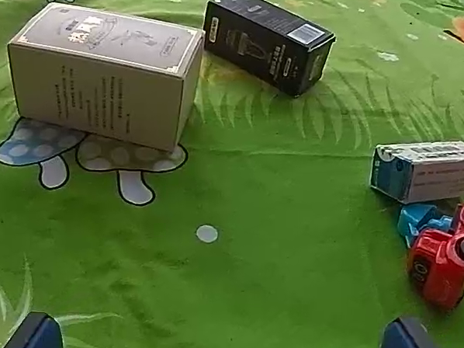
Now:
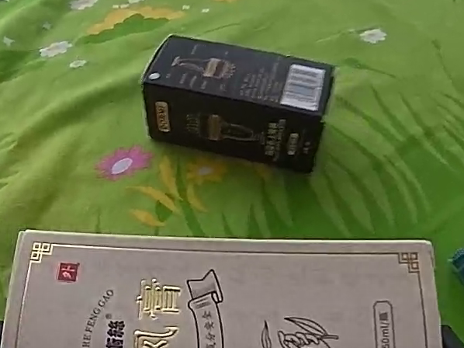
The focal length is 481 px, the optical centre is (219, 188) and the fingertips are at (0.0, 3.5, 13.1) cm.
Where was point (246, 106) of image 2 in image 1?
[265, 31]
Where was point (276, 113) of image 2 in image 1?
[282, 40]
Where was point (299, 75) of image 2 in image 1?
[306, 29]
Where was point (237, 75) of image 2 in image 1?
[267, 16]
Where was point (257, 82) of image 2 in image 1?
[278, 23]
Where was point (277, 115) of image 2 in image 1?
[282, 41]
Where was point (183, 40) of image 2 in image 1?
out of view
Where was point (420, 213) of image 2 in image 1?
[362, 145]
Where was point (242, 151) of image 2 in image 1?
[256, 67]
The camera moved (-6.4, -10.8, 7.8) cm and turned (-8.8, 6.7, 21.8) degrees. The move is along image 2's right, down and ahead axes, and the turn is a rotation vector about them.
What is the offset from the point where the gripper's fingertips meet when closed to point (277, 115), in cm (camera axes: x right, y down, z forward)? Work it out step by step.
In image 1: (282, 41)
Lens distortion: small
With the camera's turn undone = (282, 41) rotated by (8.8, -6.7, -21.8) degrees = (152, -46)
Disparity in y = -46 − 115 = -161 px
Pixels from centre = -46 − 188 = -234 px
Depth = (focal length × move down − pixels from centre × move ahead) ÷ disparity = (481 × (-10.8) − (-234) × 7.8) ÷ (-161) = (-5194.8 − (-1825.2)) ÷ (-161) = -3369.6 ÷ (-161) = 20.9 cm
Right of the camera = (x − centre x) × depth ÷ focal length = (277 − 219) × 20.9 ÷ 481 = 2.5 cm
Down from the camera = (y − centre y) × depth ÷ focal length = (115 − 188) × 20.9 ÷ 481 = -3.2 cm
From the fingertips = (right, down, depth) − fingertips = (2.5, -3.2, 20.9) − (0.0, 3.5, 13.1) = (2.5, -6.7, 7.8) cm
Is that point where the fingertips would close? no
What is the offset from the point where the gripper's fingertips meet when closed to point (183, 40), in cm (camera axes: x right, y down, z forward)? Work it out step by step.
In image 1: out of view, so can't triangulate
Depth by eye ≈ 22.3 cm
Right of the camera ≈ -1.7 cm
Down from the camera ≈ -7.1 cm
From the fingertips = (right, down, depth) − fingertips = (-1.7, -7.1, 22.3) − (0.0, 3.5, 13.1) = (-1.7, -10.6, 9.2) cm
Is that point where the fingertips would close? no
